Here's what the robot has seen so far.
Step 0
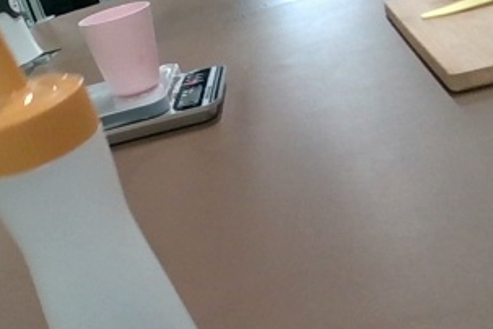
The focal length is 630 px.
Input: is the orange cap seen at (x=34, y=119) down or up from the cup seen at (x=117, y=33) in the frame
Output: Down.
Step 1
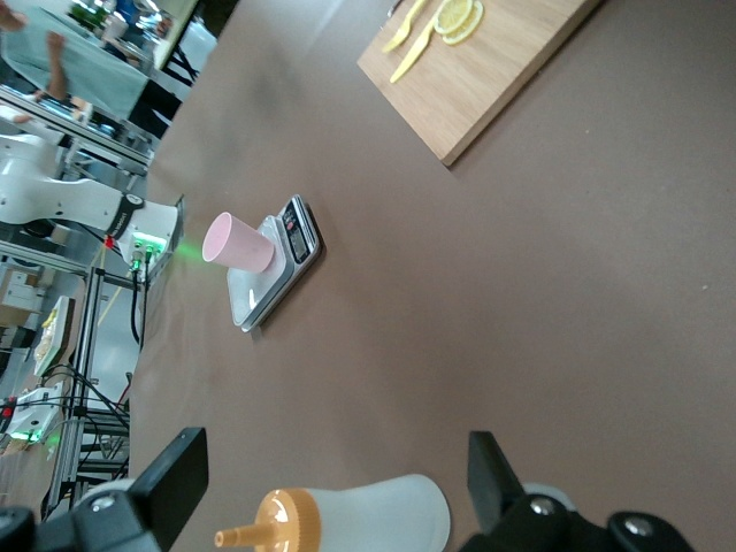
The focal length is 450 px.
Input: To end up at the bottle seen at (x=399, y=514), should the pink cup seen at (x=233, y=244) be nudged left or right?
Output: Right.
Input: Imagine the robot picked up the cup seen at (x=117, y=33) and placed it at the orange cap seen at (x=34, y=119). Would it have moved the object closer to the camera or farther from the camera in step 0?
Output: Closer.
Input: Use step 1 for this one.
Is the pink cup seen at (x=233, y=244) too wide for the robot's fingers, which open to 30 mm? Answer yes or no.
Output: Yes.
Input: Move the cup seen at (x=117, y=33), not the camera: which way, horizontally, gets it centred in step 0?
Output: Right.
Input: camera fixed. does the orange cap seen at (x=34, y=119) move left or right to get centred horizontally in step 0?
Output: Right.
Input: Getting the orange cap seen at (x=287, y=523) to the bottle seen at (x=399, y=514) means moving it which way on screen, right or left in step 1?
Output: Right.
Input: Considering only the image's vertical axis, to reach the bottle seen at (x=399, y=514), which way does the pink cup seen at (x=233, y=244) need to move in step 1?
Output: Down.
